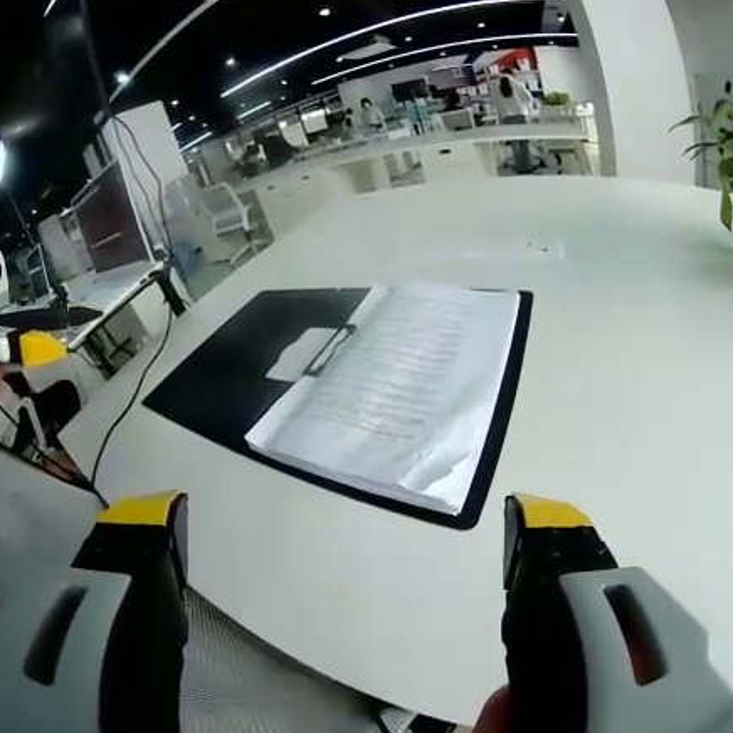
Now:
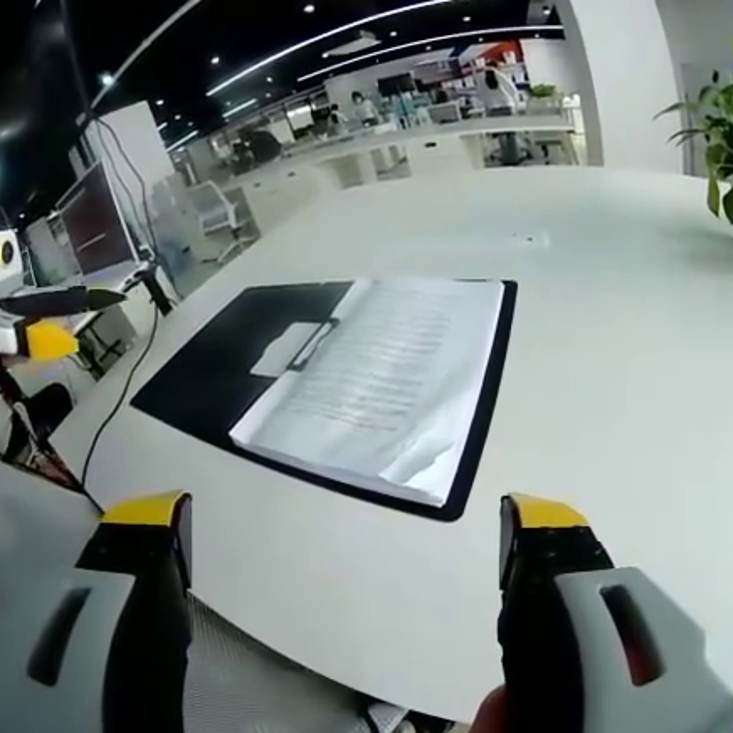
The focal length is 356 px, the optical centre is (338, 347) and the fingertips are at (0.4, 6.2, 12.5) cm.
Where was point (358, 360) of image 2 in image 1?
[375, 367]
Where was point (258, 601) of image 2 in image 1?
[270, 605]
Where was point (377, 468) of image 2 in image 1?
[394, 476]
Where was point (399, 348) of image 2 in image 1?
[416, 357]
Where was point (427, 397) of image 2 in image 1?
[444, 406]
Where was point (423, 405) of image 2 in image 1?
[439, 414]
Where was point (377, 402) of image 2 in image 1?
[395, 410]
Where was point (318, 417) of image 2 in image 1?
[335, 424]
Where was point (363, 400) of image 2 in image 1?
[381, 408]
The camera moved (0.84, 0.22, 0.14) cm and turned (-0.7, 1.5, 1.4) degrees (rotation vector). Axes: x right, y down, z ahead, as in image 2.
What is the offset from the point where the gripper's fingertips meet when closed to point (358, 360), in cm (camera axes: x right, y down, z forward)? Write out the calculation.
Same point in image 1: (375, 367)
Lens distortion: small
With the camera's turn undone = (375, 367) rotated by (0.7, -1.5, -1.4) degrees = (366, 362)
Disparity in x = 366 − 358 = 8 px, too small to triangulate
Depth by eye ≈ 37.1 cm
Right of the camera = (x − centre x) × depth / focal length = (358 − 338) × 37.1 / 356 = 2.1 cm
Down from the camera = (y − centre y) × depth / focal length = (360 − 347) × 37.1 / 356 = 1.4 cm
From the fingertips = (right, down, depth) − fingertips = (2.1, 1.4, 37.1) − (0.4, 6.2, 12.5) = (1.7, -4.8, 24.6) cm
Between the fingers? no
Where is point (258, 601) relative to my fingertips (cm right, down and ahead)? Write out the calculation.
Same point in image 1: (270, 605)
Lens distortion: too large to triangulate
Depth by eye ≈ 20.2 cm
Right of the camera ≈ -5.7 cm
Down from the camera ≈ 18.1 cm
From the fingertips = (right, down, depth) − fingertips = (-5.7, 18.1, 20.2) − (0.4, 6.2, 12.5) = (-6.1, 11.9, 7.7) cm
Between the fingers? no
